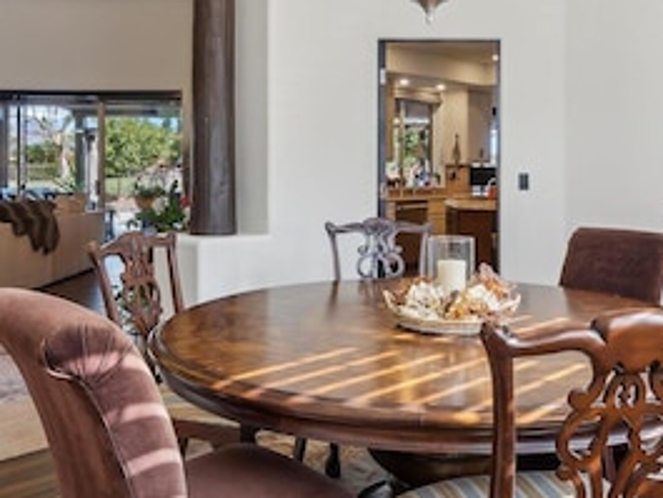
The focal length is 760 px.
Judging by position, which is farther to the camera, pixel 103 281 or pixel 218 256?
pixel 218 256

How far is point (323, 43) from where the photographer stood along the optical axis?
14.1 feet

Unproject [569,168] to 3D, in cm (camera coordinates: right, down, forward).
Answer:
(151, -51, 468)

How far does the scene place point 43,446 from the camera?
3456 mm

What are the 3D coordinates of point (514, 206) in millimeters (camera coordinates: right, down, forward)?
(1169, -280, 4758)

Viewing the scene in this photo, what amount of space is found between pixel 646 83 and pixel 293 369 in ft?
10.9

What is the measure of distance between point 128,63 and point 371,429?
867 cm

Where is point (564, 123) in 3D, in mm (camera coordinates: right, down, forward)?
(1479, -798, 4663)

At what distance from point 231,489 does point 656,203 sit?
3365mm

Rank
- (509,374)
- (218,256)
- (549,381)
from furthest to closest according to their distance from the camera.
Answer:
1. (218,256)
2. (549,381)
3. (509,374)

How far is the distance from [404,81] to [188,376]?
6.43 metres

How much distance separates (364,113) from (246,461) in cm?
290

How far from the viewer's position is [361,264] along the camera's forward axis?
312 centimetres

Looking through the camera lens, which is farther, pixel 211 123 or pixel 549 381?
pixel 211 123

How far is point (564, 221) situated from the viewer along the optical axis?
473 cm

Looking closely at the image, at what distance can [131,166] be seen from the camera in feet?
32.9

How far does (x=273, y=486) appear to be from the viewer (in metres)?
1.80

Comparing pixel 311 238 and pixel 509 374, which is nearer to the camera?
pixel 509 374

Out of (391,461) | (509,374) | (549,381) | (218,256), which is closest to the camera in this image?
(509,374)

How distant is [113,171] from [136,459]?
8.96m

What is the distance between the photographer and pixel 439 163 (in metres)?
8.61

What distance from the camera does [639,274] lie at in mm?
2954

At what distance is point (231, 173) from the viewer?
4.09 metres
